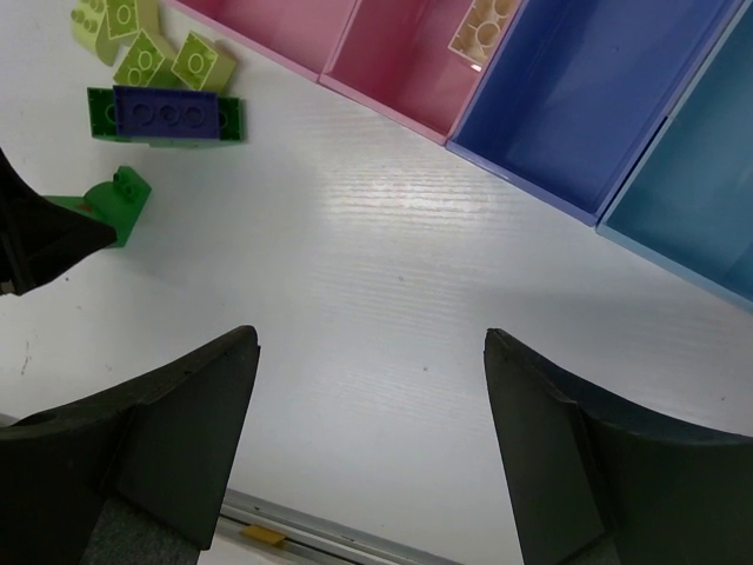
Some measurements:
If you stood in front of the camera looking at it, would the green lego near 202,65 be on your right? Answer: yes
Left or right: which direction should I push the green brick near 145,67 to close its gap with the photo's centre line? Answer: right
